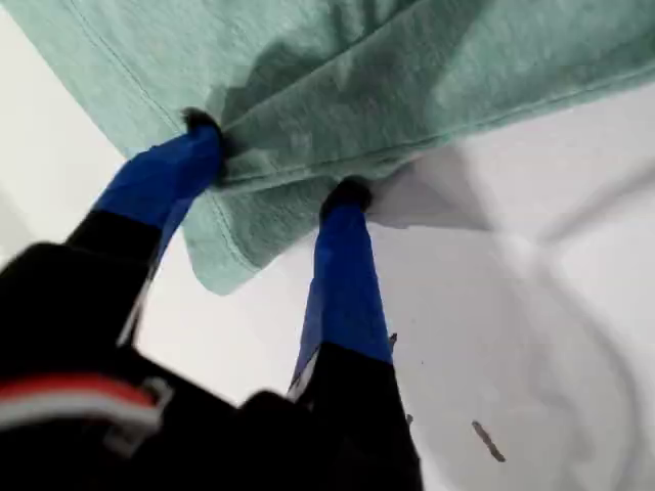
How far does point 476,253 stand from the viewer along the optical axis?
0.509ft

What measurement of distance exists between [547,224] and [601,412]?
69 mm

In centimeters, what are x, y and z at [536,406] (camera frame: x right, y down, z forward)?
(7.3, 5.5, 17.4)

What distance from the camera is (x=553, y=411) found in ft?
0.564

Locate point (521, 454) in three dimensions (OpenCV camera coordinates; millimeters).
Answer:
(74, 79, 190)

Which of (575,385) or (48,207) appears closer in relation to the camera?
(575,385)

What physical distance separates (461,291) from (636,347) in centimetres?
5.0

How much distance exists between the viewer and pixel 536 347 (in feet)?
0.526

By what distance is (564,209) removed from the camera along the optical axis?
137 millimetres

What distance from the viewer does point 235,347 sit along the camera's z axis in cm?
25.1

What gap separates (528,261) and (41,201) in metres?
0.241

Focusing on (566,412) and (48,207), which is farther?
(48,207)

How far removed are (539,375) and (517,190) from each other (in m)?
0.065

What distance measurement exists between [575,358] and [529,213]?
50 mm

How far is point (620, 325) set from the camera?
5.66 inches

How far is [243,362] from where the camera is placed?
0.254 metres

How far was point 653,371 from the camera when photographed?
147 mm

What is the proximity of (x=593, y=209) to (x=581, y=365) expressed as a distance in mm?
53

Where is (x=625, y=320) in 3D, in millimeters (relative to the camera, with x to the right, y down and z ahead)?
(85, 21, 142)

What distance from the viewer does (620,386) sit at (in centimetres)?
15.4

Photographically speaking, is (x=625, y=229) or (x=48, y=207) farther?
(x=48, y=207)
